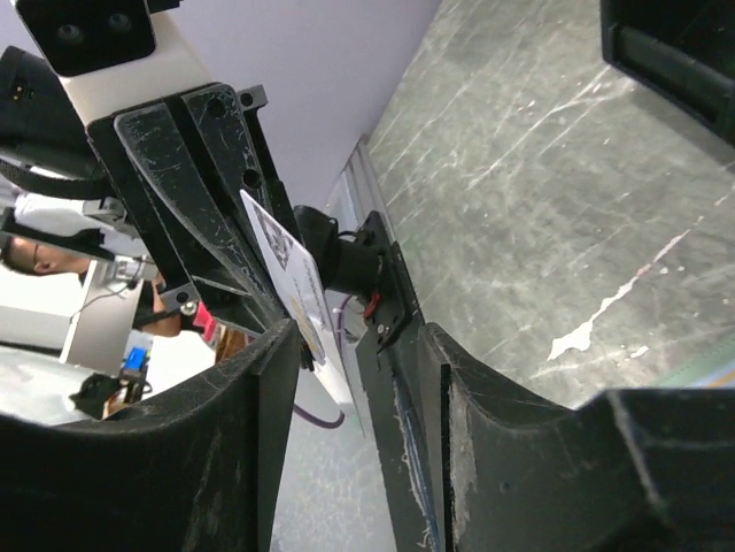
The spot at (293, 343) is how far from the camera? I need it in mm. approximately 148 mm
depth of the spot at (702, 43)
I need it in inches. approximately 10 in
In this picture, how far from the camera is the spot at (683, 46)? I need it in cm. approximately 27 cm
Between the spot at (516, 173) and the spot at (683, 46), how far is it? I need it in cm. approximately 14 cm
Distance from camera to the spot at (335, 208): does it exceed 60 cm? yes
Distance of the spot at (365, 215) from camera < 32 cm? no
